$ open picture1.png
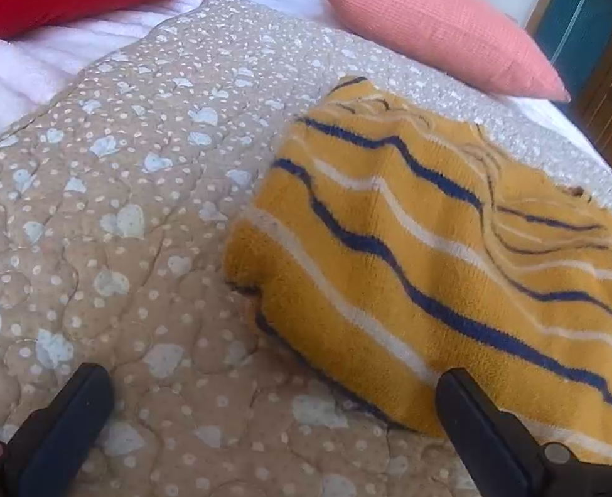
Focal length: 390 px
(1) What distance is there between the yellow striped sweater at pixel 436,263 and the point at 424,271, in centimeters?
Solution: 0.5
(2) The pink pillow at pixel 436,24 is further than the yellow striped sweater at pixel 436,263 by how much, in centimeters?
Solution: 32.9
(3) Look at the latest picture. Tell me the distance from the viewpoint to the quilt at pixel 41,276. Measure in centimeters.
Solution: 10.5
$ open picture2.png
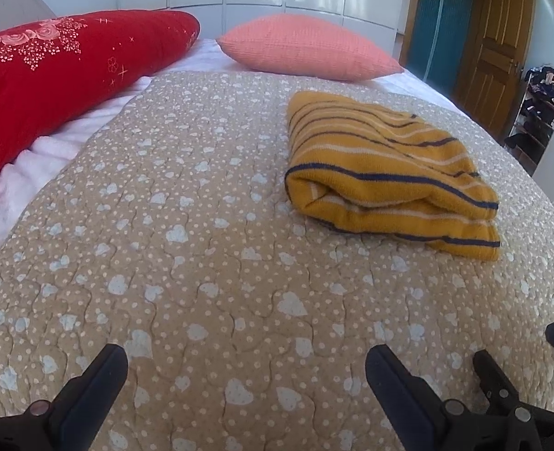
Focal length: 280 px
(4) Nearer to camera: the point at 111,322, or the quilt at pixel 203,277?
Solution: point at 111,322
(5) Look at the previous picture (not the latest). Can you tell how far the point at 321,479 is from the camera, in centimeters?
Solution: 9.3
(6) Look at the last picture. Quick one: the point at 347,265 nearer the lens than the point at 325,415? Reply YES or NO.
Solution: NO.
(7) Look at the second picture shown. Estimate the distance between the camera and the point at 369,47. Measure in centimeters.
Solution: 47.5
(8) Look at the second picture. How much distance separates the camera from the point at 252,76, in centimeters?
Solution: 50.6
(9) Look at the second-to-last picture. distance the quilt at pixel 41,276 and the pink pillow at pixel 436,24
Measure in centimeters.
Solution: 53.9
